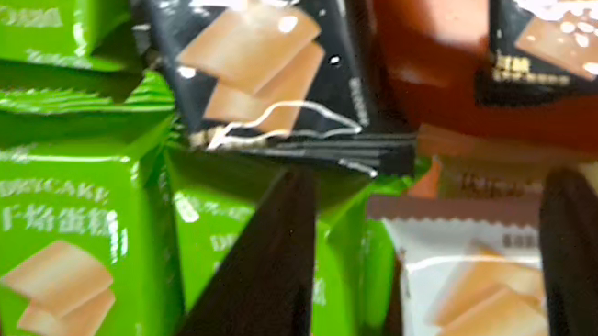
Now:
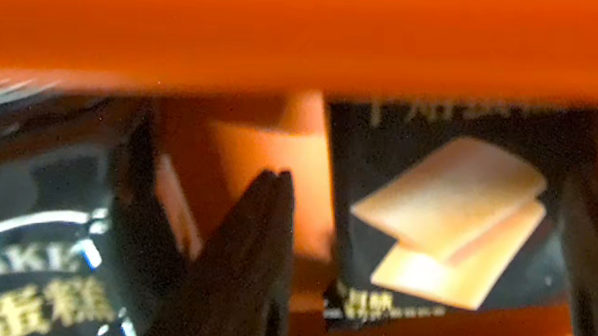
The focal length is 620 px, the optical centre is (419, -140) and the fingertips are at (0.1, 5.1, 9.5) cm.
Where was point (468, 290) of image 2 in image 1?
[587, 62]
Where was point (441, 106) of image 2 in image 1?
out of view
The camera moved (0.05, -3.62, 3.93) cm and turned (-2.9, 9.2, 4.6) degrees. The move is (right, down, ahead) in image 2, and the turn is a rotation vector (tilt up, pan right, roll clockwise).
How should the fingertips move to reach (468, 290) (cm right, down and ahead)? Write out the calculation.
In image 1: (587, 62)
Lens distortion: small
Corrected for the turn = (587, 62) rotated by (2.9, -9.2, -4.6) degrees = (496, 13)
Parallax in y = 13 - 290 = -277 px
Pixels from centre = 13 - (-140) = 153 px
Depth = (focal length · move down - pixels from centre · move ahead) / parallax = (620 · (-3.62) - 153 · 3.93) / (-277) = (-2244.4 - 601.29) / (-277) = -2845.69 / (-277) = 10.3 cm
Right of the camera ≈ 0.8 cm
Down from the camera ≈ 6.7 cm
From the fingertips = (right, down, depth) - fingertips = (0.8, 6.7, 10.3) - (0.1, 5.1, 9.5) = (0.7, 1.6, 0.8) cm
Between the fingers? maybe
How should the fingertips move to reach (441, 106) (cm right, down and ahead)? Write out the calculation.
In image 1: out of view, so can't triangulate
Estimated depth ≈ 9.1 cm
Right of the camera ≈ 0.3 cm
Down from the camera ≈ 3.4 cm
From the fingertips = (right, down, depth) - fingertips = (0.3, 3.4, 9.1) - (0.1, 5.1, 9.5) = (0.2, -1.7, -0.4) cm
Between the fingers? maybe
